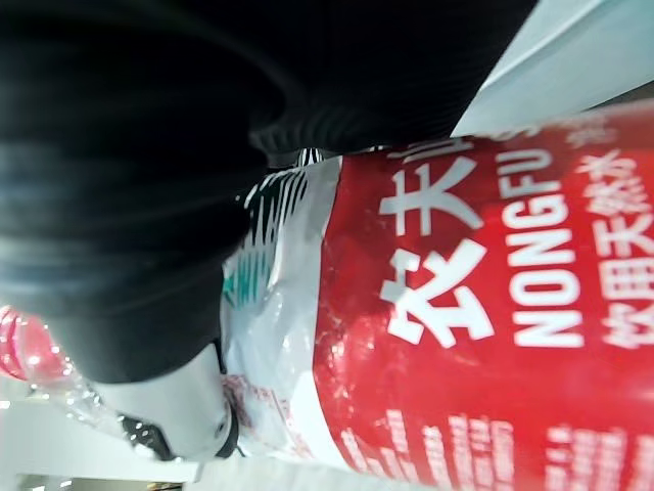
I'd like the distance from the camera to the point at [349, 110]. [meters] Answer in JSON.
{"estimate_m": 0.067}
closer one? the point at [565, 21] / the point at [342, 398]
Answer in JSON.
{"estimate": "point at [342, 398]"}
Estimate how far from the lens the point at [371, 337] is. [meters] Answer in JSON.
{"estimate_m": 0.064}
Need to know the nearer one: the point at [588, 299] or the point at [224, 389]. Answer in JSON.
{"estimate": "point at [588, 299]"}
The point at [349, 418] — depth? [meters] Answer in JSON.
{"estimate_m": 0.067}
